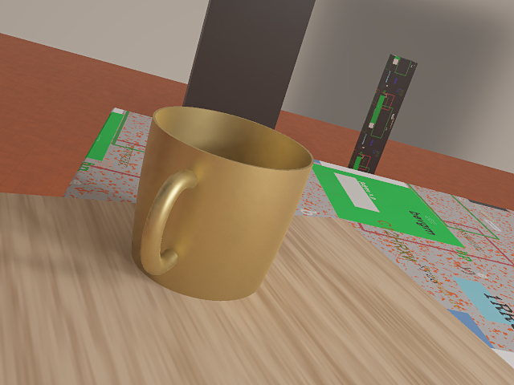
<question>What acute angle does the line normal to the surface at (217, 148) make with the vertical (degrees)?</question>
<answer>88</answer>
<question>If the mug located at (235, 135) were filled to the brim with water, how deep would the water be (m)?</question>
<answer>0.08</answer>
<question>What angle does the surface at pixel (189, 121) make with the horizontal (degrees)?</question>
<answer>90</answer>
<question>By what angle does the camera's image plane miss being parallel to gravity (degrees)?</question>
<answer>20</answer>
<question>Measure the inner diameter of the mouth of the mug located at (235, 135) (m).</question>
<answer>0.10</answer>
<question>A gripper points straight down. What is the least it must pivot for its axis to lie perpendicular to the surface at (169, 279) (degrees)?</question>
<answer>82</answer>
